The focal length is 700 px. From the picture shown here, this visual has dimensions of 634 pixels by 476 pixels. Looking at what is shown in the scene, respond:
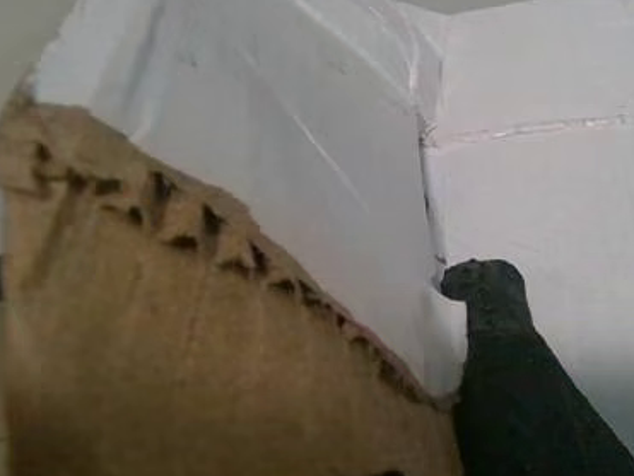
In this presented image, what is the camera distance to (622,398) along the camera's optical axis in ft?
0.31

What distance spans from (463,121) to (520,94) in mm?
13

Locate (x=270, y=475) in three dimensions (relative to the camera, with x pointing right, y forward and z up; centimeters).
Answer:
(-0.4, 6.1, -2.1)

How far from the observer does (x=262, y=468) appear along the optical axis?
6.1cm

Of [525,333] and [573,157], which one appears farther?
[573,157]

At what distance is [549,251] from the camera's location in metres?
0.12

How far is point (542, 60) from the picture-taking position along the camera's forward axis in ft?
0.46

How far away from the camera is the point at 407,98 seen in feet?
0.42

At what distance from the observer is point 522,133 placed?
0.428ft

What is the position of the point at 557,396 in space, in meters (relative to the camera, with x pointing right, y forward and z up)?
(0.022, 0.063, -0.015)

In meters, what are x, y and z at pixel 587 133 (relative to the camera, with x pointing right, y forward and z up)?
(0.051, 0.127, 0.020)

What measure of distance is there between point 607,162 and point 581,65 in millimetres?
26

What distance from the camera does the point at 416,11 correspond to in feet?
0.47

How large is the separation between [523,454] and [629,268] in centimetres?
6.1

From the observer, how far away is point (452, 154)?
130 mm

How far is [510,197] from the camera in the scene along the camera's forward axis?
0.12 meters

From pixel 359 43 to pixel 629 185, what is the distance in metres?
0.05

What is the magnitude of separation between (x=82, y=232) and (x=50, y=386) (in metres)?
0.01

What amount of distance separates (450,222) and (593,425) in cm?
6.2

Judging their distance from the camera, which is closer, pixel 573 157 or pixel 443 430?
pixel 443 430
